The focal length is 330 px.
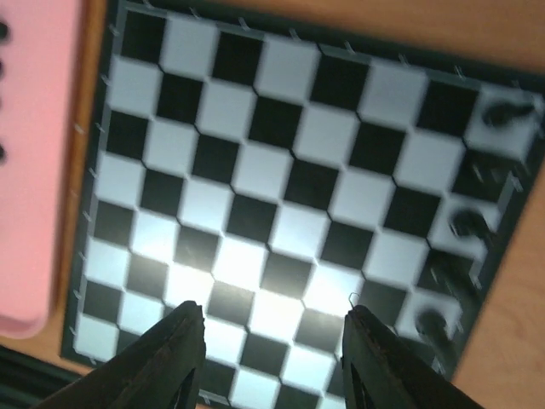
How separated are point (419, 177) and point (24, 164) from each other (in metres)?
0.282

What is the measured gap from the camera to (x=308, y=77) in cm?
19.9

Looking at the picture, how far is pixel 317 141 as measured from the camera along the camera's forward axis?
0.204 m

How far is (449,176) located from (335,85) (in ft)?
0.283

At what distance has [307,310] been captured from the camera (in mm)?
225

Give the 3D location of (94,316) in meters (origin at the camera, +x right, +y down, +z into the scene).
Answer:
(-0.137, 0.086, 0.253)

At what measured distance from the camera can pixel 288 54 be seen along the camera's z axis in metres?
0.198

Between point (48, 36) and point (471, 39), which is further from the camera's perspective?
point (48, 36)

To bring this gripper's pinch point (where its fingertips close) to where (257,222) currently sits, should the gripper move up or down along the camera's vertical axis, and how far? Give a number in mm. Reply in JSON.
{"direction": "up", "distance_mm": 22}

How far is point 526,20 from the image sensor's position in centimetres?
19.1

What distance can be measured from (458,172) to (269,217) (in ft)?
0.384

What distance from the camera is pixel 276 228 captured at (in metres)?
0.218

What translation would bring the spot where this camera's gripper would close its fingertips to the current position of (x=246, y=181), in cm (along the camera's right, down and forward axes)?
(-1.8, -4.9, 12.0)

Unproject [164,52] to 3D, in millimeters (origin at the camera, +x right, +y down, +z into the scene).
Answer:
(-68, -95, 208)

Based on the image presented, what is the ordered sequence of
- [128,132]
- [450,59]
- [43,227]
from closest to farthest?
[450,59] < [128,132] < [43,227]

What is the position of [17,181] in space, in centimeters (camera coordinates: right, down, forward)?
(-19.7, -1.8, 25.4)

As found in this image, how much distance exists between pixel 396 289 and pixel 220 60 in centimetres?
18.2

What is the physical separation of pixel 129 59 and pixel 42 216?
0.141 metres

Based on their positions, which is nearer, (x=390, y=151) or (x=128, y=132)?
(x=390, y=151)

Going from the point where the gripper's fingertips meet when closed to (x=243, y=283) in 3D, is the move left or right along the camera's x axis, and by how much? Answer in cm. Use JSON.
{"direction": "left", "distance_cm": 2.1}

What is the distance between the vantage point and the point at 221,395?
0.248m

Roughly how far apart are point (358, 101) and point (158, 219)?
15.1cm

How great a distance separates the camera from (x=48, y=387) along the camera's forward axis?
0.937 feet

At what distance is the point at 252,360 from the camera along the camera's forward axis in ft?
0.782

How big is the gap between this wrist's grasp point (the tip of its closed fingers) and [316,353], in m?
0.154

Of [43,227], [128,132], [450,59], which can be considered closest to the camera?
[450,59]

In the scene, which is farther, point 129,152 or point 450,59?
point 129,152
